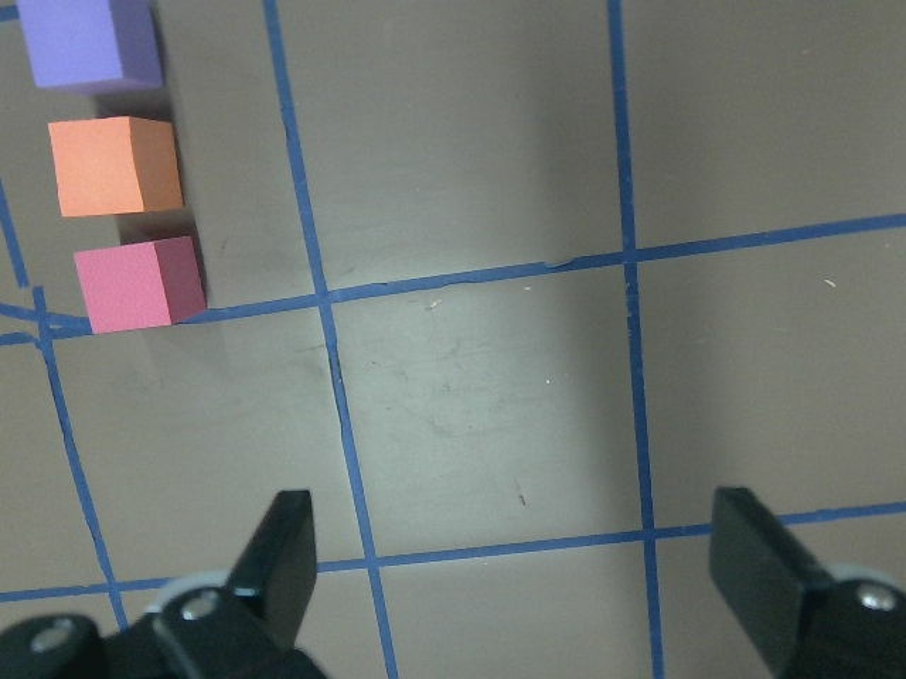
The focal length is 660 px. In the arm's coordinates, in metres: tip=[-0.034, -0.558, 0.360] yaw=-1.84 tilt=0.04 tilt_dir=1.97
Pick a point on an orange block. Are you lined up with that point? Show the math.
Orange block: pixel (115, 163)
Spot straight below the gripper: (505, 279)
Gap right in the picture: about -0.262 m
Gap up in the picture: about 0.093 m
Picture right, in the arm's axes = (cos(yaw), sin(yaw)) = (cos(-1.84), sin(-1.84)) = (-0.266, -0.964)
Picture up, in the arm's axes = (-sin(yaw), cos(yaw)) = (0.964, -0.266)
Move = gap right * picture right + gap up * picture up = -0.262 * (-0.266, -0.964) + 0.093 * (0.964, -0.266) = (0.159, 0.228) m
Target = tip + move = (-0.034, -0.558) + (0.159, 0.228) = (0.125, -0.330) m
Length of the move = sqrt(0.159^2 + 0.228^2) = 0.278 m
Lined up (within 0.02 m)? 0.278 >= 0.02, so no
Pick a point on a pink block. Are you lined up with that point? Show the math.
Pink block: pixel (143, 283)
Spot straight below the gripper: (505, 279)
Gap right in the picture: about -0.255 m
Gap up in the picture: about 0.010 m
Picture right, in the arm's axes = (cos(yaw), sin(yaw)) = (cos(-1.84), sin(-1.84)) = (-0.266, -0.964)
Picture up, in the arm's axes = (-sin(yaw), cos(yaw)) = (0.964, -0.266)
Move = gap right * picture right + gap up * picture up = -0.255 * (-0.266, -0.964) + 0.010 * (0.964, -0.266) = (0.077, 0.243) m
Target = tip + move = (-0.034, -0.558) + (0.077, 0.243) = (0.043, -0.315) m
Length of the move = sqrt(0.077^2 + 0.243^2) = 0.255 m
Lined up (within 0.02 m)? 0.255 >= 0.02, so no
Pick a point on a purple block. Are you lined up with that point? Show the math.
Purple block: pixel (89, 45)
Spot straight below the gripper: (505, 279)
Gap right in the picture: about -0.267 m
Gap up in the picture: about 0.166 m
Picture right, in the arm's axes = (cos(yaw), sin(yaw)) = (cos(-1.84), sin(-1.84)) = (-0.266, -0.964)
Picture up, in the arm's axes = (-sin(yaw), cos(yaw)) = (0.964, -0.266)
Move = gap right * picture right + gap up * picture up = -0.267 * (-0.266, -0.964) + 0.166 * (0.964, -0.266) = (0.231, 0.213) m
Target = tip + move = (-0.034, -0.558) + (0.231, 0.213) = (0.197, -0.345) m
Length of the move = sqrt(0.231^2 + 0.213^2) = 0.314 m
Lined up (within 0.02 m)? 0.314 >= 0.02, so no
